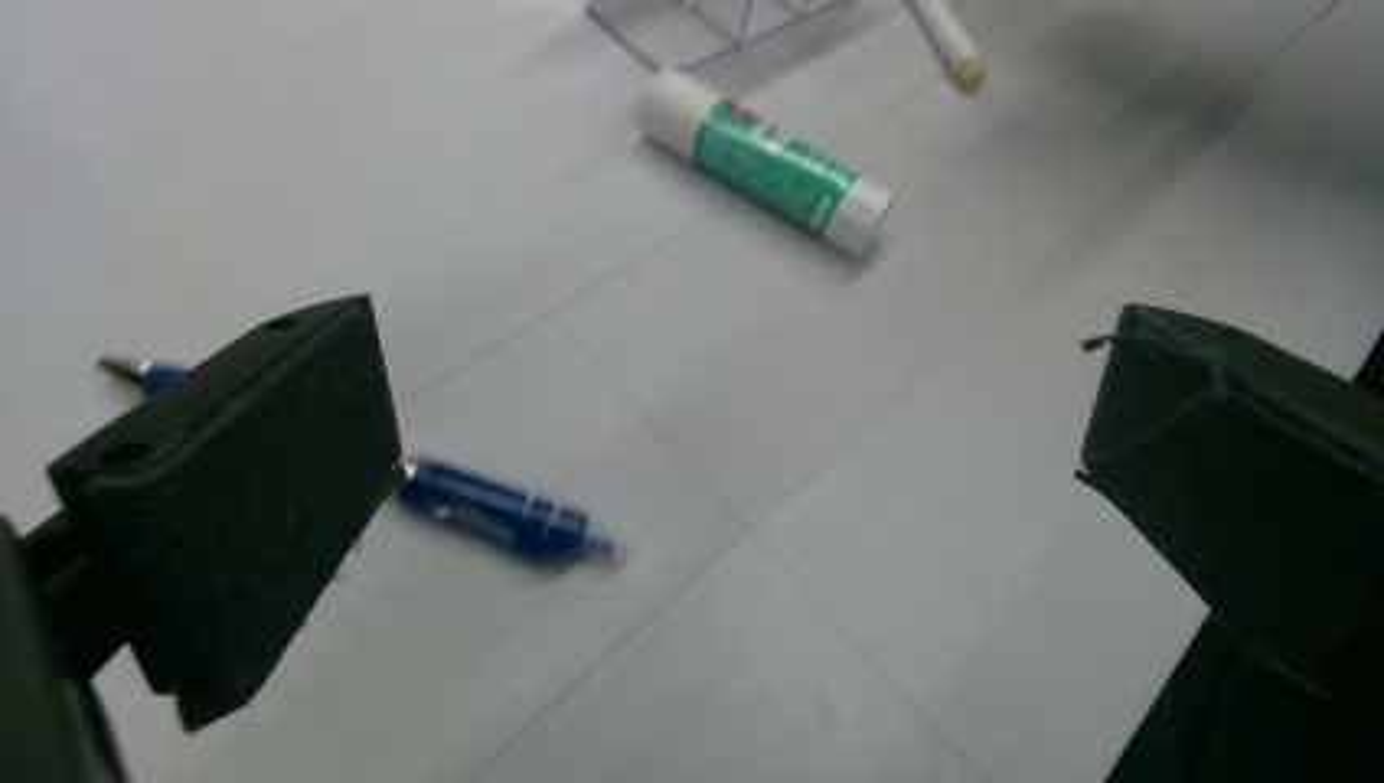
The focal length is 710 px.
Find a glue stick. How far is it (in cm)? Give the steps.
Location: (709, 128)
Edges: (648, 94), (877, 227)
Size in the image = sqrt((877 - 648)^2 + (227 - 94)^2) = 265 px
Actual size ≈ 9.5 cm
Depth = focal length * actual size / size in the image = 710 * 9.5 / 265 = 25.5 cm
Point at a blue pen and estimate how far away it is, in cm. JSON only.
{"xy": [517, 517], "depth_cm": 18.4}
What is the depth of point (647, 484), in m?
0.203
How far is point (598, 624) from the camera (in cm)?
18.2
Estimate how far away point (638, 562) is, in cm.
19.1
